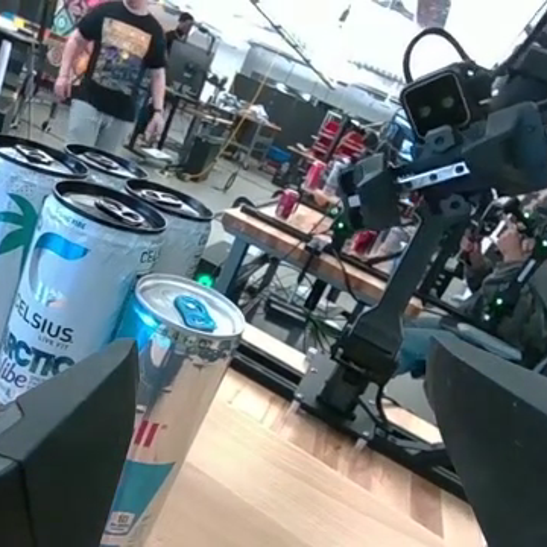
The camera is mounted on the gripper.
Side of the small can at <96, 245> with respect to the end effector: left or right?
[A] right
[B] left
B
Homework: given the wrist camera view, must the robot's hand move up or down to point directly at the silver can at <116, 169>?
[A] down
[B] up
B
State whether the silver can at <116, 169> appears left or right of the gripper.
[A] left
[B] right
A
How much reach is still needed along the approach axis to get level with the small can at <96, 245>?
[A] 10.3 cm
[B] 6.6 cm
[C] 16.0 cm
A
